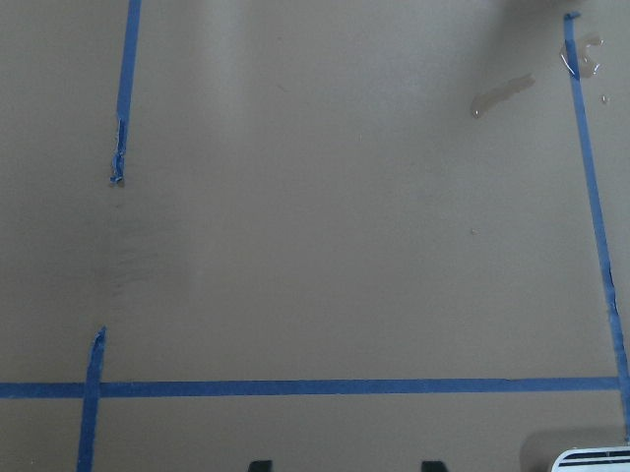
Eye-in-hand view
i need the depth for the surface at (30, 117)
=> Maybe 345 millimeters.
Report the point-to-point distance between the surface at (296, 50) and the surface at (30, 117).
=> My estimate is 217 millimeters.
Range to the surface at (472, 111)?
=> Maybe 403 millimeters.
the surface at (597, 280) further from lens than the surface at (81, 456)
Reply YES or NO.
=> YES
